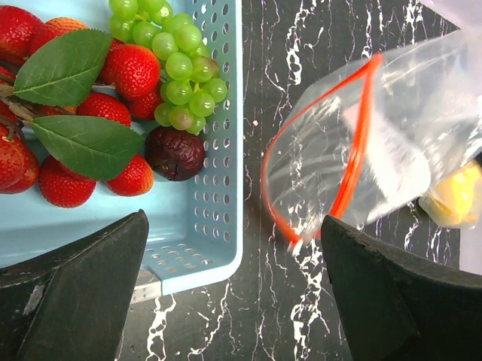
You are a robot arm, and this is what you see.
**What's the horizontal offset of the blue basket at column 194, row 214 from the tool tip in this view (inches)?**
Left: 1.5 in.

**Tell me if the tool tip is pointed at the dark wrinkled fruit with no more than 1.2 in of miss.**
No.

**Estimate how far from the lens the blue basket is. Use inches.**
10.8 in.

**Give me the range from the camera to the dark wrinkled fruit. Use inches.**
9.0 in.

